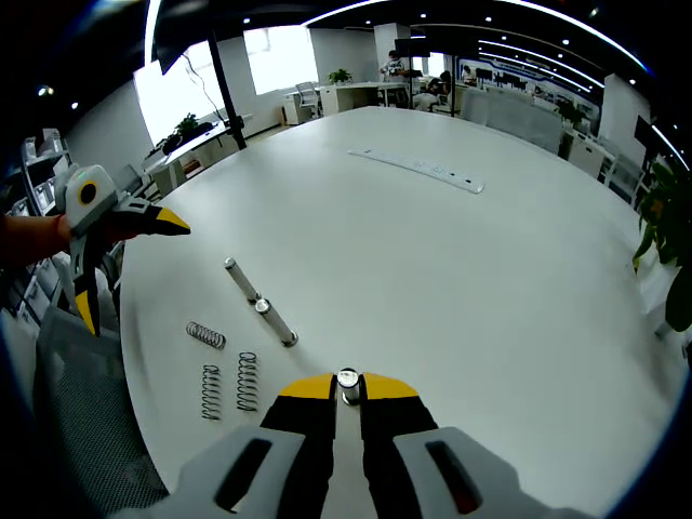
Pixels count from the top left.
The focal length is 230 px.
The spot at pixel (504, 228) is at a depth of 25.8 centimetres.
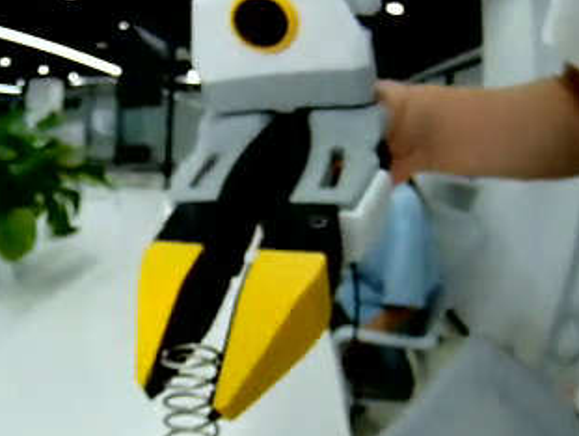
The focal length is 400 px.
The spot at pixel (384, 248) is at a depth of 109.7 centimetres.
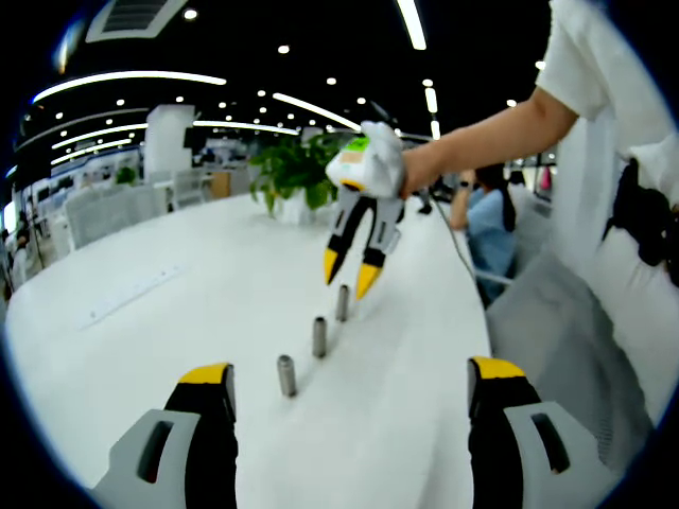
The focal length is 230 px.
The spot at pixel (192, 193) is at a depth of 240.9 centimetres.
